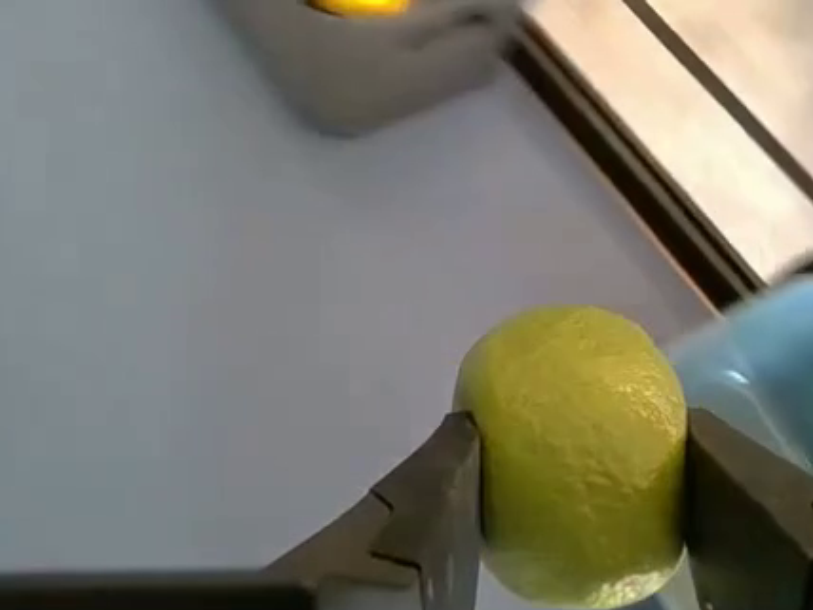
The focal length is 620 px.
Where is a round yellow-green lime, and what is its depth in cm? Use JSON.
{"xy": [567, 388], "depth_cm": 9.4}
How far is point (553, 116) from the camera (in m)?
0.374
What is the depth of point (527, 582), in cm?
9.4
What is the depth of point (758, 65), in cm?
179.9
